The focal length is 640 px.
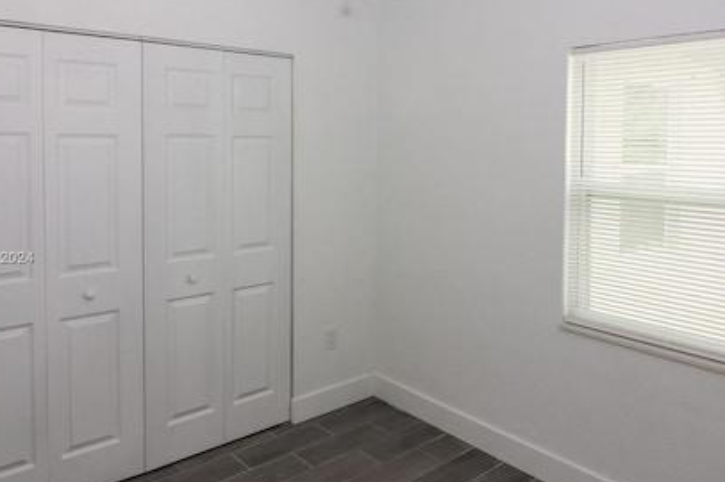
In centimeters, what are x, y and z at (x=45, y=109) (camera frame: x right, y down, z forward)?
(-130, -54, 267)

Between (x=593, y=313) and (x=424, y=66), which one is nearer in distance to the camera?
(x=593, y=313)

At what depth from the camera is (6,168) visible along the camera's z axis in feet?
8.53

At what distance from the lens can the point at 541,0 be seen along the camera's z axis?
2950 millimetres

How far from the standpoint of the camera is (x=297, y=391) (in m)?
3.65

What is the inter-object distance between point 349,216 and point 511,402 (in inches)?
55.8

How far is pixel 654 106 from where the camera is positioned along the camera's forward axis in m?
2.60

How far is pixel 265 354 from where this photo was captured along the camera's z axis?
3.50m

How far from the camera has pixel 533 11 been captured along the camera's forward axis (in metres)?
2.99

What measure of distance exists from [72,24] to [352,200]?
1.74 meters

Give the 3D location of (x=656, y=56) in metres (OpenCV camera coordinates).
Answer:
(1.18, -0.74, 2.58)

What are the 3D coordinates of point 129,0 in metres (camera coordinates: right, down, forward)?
(-1.01, -1.04, 2.85)

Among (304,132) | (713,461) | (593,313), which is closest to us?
(713,461)

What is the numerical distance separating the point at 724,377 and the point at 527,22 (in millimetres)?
1767

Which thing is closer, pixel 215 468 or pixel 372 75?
pixel 215 468

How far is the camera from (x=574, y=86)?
9.40ft

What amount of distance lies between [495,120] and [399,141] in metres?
0.74

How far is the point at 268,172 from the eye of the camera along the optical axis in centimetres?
343

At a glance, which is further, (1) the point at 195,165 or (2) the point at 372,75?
(2) the point at 372,75

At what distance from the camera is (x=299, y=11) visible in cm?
346

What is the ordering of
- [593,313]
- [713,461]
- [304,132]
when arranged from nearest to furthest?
[713,461]
[593,313]
[304,132]

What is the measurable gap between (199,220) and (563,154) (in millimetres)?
1757

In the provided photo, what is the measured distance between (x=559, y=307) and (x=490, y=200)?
2.13 ft
